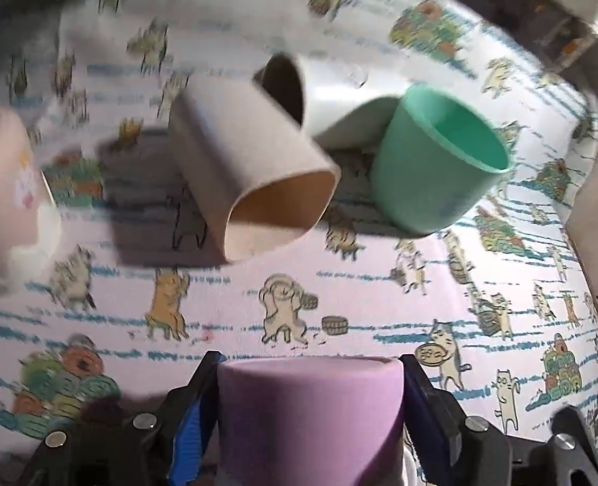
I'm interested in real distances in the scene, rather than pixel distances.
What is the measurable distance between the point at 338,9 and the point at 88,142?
0.782 feet

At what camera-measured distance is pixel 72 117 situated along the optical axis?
23.0cm

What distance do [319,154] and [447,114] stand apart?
136 millimetres

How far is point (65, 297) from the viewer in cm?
15.5

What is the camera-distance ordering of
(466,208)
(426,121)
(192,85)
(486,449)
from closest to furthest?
(486,449) → (192,85) → (466,208) → (426,121)

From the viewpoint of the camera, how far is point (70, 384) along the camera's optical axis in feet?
0.429

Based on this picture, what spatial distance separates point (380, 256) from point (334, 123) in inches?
3.94

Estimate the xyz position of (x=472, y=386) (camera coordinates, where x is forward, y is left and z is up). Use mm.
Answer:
(184, -120, -96)

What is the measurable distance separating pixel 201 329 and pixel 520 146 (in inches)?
15.84

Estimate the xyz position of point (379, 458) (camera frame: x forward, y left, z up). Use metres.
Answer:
(0.077, -0.023, -0.061)

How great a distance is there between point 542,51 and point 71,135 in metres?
0.480

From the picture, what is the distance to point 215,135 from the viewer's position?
0.525 feet

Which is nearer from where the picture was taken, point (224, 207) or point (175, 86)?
point (224, 207)

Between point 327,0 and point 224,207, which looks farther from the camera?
point 327,0

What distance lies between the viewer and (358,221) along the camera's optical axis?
238mm

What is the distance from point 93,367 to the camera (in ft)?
0.459

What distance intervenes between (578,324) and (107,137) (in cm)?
50.6

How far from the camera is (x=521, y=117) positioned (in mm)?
300

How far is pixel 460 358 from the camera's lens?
0.195 meters

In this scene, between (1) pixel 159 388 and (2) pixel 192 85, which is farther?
(2) pixel 192 85

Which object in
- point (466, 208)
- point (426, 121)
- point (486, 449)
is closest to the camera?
point (486, 449)

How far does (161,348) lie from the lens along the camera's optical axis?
15.6 centimetres

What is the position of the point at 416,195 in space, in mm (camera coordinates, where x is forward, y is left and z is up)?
(210, -79, 34)
